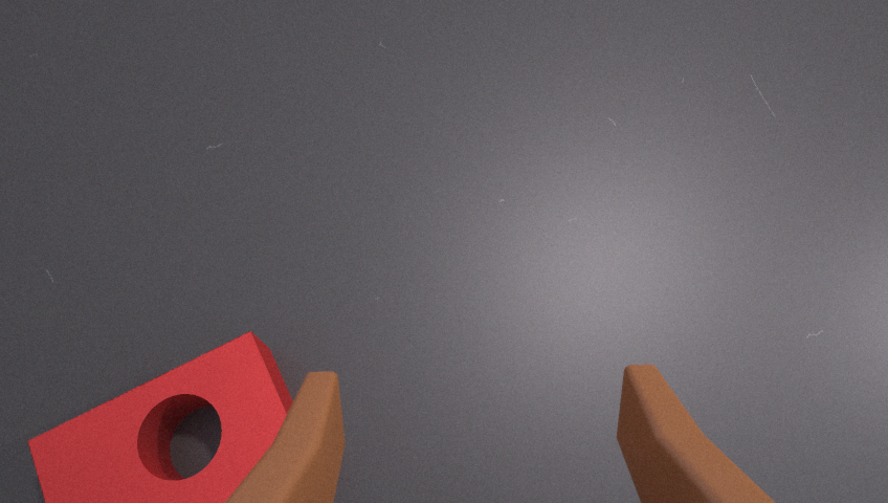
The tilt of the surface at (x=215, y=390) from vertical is 90 deg.
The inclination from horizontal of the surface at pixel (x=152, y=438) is 90 deg.
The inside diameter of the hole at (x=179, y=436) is 24 millimetres.
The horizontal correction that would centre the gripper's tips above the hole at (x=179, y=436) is 84 millimetres.
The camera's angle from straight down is 22 deg.
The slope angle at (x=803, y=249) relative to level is 0 deg.
